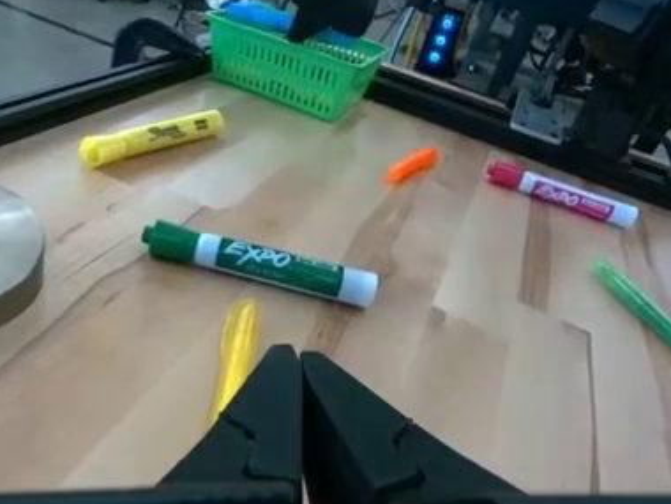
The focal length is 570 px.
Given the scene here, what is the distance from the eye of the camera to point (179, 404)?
209 millimetres

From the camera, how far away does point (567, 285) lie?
0.388m

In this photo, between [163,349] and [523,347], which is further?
[523,347]

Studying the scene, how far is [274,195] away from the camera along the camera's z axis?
0.375m

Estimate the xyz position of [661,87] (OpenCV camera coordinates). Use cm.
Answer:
(27.9, -14.2, 54.6)

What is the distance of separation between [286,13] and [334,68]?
78 millimetres

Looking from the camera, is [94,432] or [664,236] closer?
[94,432]

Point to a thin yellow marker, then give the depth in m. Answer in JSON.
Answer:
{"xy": [239, 343], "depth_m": 0.236}

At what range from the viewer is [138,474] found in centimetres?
18.0

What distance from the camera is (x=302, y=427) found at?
0.077 m

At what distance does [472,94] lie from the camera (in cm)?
65.6

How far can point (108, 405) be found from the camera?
0.198 metres

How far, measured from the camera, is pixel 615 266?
43.3 centimetres

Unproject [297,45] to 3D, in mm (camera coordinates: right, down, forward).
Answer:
(-34, -175, 491)

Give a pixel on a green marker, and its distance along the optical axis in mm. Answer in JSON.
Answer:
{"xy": [263, 264], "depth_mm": 283}

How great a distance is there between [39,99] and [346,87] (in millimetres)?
253

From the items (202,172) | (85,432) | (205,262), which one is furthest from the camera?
(202,172)

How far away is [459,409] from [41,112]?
1.006ft
